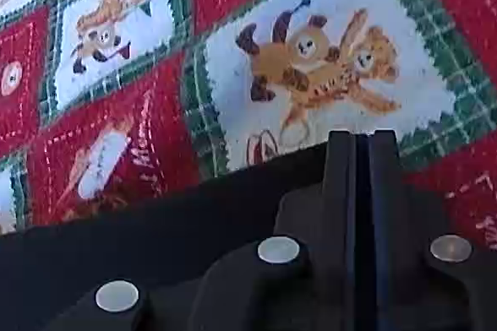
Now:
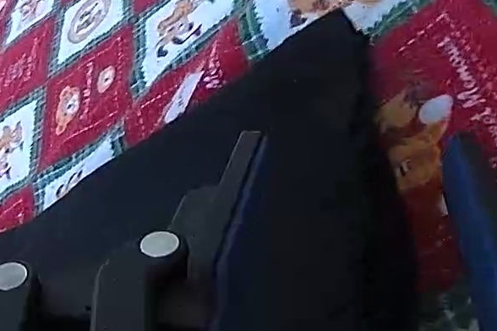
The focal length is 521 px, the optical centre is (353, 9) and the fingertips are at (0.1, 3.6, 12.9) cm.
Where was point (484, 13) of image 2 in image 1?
out of view
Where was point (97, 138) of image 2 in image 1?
out of view
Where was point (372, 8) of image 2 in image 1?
[375, 119]
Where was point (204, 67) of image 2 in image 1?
[132, 130]
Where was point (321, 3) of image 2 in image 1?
[297, 77]
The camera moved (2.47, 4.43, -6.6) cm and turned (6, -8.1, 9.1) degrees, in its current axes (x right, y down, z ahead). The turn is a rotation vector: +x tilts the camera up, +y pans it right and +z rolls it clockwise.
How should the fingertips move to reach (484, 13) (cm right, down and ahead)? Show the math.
Match in image 1: out of view, so can't triangulate
Estimated depth: about 16.1 cm
Right of the camera: about 4.2 cm
Down from the camera: about 0.1 cm
Offset = (right, down, depth) - fingertips = (4.2, 0.1, 16.1) - (0.1, 3.6, 12.9) = (4.1, -3.5, 3.2) cm
Between the fingers? no
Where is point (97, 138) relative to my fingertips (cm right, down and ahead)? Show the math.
Match in image 1: out of view, so can't triangulate
Estimated depth: about 28.5 cm
Right of the camera: about -15.7 cm
Down from the camera: about 7.9 cm
Offset = (right, down, depth) - fingertips = (-15.7, 7.9, 28.5) - (0.1, 3.6, 12.9) = (-15.8, 4.3, 15.6) cm
Between the fingers? no
